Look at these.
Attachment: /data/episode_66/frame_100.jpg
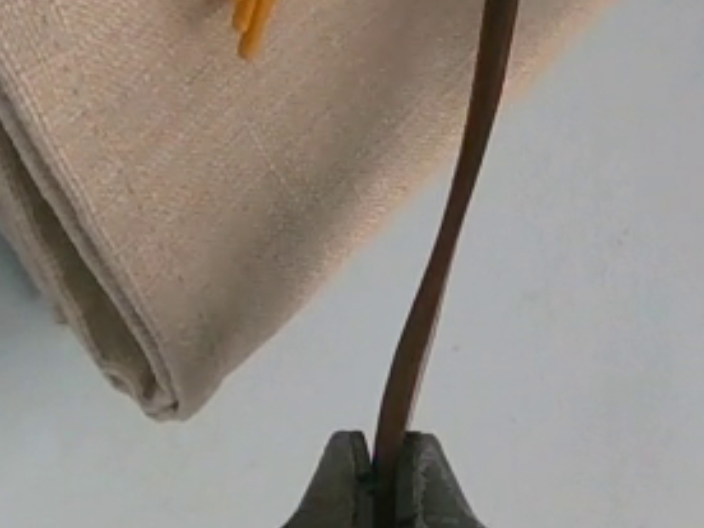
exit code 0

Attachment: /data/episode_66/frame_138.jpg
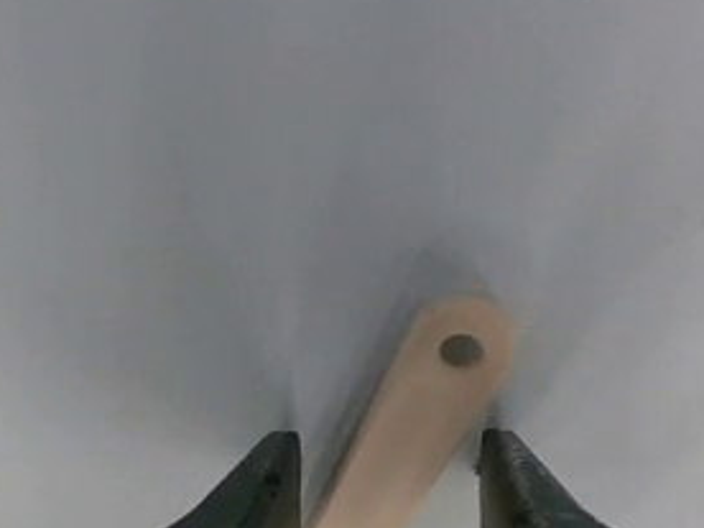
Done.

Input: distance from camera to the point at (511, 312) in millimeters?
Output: about 137 mm
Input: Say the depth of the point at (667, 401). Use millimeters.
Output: about 142 mm
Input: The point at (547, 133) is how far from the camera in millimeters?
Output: about 126 mm
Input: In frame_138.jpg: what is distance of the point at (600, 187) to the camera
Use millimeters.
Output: about 129 mm
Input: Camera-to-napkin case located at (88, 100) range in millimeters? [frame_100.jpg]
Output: about 131 mm
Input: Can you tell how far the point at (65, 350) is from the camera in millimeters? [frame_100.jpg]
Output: about 175 mm
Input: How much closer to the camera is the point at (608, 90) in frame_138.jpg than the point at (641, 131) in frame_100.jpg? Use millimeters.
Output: 192 mm
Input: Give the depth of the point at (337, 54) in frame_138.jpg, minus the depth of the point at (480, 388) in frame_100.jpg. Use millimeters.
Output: -161 mm
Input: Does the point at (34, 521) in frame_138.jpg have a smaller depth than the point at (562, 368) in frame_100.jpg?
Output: yes
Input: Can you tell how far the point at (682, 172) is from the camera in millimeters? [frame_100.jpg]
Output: about 347 mm
